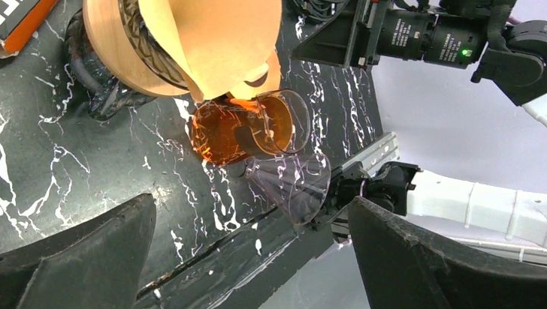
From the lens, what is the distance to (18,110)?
27.8cm

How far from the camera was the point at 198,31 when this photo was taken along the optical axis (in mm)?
253

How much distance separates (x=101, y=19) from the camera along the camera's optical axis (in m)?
0.234

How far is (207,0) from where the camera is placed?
0.250 meters

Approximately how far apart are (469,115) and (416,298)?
2.453 feet

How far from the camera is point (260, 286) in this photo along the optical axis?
486 mm

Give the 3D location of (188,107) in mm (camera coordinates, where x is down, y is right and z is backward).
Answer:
(-60, -108, -410)

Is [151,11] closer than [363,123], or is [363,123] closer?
[151,11]

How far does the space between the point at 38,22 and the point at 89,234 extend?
26.7 cm

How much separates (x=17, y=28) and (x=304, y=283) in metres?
0.521

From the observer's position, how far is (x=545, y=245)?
431mm

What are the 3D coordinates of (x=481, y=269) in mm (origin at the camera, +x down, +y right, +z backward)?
(23, 41, -65)

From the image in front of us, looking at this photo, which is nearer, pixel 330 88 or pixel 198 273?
pixel 198 273

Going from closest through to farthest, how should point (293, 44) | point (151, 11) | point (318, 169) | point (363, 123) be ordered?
1. point (151, 11)
2. point (318, 169)
3. point (293, 44)
4. point (363, 123)

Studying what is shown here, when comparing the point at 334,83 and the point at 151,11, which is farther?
the point at 334,83

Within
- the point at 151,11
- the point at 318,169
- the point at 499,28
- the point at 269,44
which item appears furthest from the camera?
the point at 318,169

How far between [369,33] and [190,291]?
1.255 feet

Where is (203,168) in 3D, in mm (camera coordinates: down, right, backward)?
(18, -92, -422)

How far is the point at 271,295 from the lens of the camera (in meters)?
0.501

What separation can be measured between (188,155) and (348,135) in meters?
0.389

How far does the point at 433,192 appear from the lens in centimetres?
50.0

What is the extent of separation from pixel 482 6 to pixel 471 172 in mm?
512

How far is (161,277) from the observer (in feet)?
1.233
